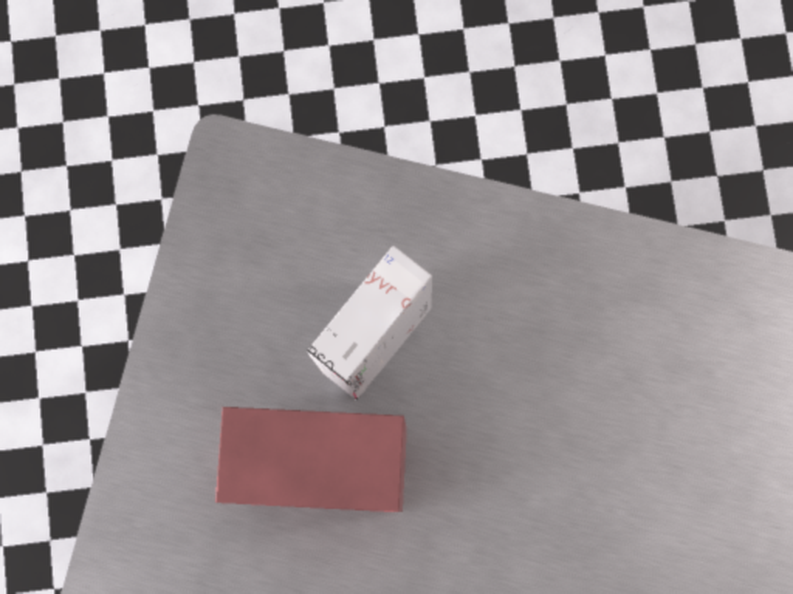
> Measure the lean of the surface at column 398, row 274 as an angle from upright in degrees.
90 deg
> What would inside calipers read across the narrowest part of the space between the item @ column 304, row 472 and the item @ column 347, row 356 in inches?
0.8 inches
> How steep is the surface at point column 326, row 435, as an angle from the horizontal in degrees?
0 deg
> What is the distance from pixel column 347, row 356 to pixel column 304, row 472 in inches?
3.1 inches
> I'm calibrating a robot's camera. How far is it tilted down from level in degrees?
81 deg
